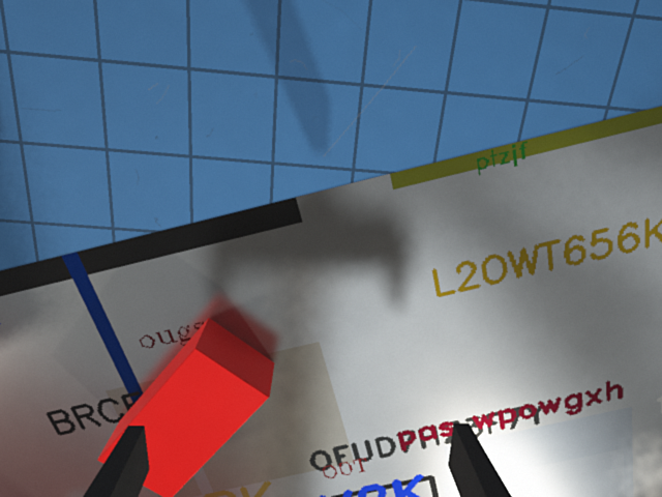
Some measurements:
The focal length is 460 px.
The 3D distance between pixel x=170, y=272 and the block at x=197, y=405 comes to six centimetres.
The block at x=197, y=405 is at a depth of nineteen centimetres.
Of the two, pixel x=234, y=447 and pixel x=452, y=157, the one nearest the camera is pixel x=452, y=157.
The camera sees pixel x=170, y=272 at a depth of twenty centimetres.
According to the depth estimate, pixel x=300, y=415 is twenty-three centimetres from the camera.
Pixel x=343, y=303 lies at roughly twenty-one centimetres from the camera.
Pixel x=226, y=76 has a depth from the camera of seventeen centimetres.
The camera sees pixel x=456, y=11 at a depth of seventeen centimetres.
